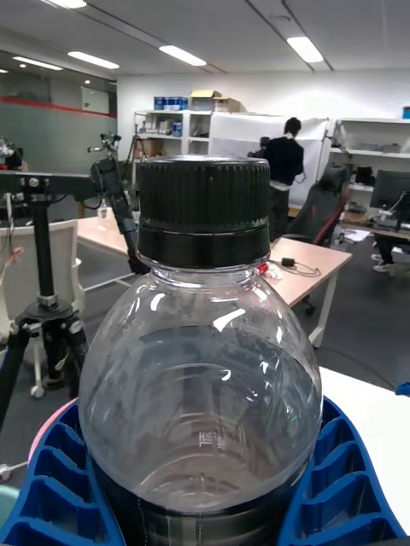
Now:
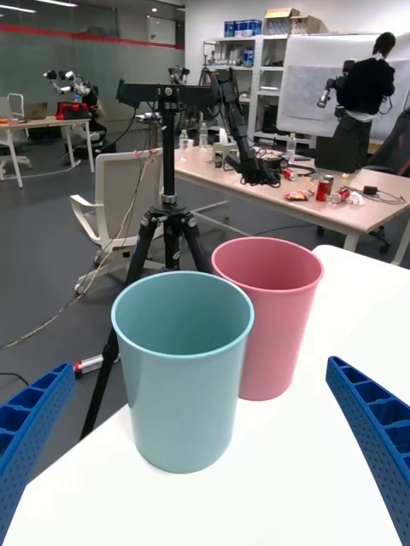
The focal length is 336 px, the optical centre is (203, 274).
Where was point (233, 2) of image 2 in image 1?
[162, 81]
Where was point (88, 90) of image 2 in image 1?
[11, 151]
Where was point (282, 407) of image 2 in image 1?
out of view
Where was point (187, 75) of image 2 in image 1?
[119, 141]
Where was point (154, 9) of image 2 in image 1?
[87, 81]
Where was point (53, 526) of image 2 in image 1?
out of view
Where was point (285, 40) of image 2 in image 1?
[209, 116]
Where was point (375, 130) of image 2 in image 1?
[293, 196]
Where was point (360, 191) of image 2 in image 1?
[279, 263]
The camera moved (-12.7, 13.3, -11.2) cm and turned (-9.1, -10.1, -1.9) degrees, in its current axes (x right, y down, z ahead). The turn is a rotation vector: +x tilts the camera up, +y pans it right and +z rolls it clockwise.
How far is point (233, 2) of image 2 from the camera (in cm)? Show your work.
Match in image 1: (162, 81)
Lens distortion: small
With the camera's turn undone = (162, 81) rotated by (9.1, 10.1, 1.9) degrees = (228, 3)
Shift in x = 228 - 233 = -5 px, too small to triangulate
Estimated depth ~ 658.5 cm
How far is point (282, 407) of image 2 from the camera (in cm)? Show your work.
Match in image 1: out of view, so can't triangulate
Estimated depth ~ 54.2 cm
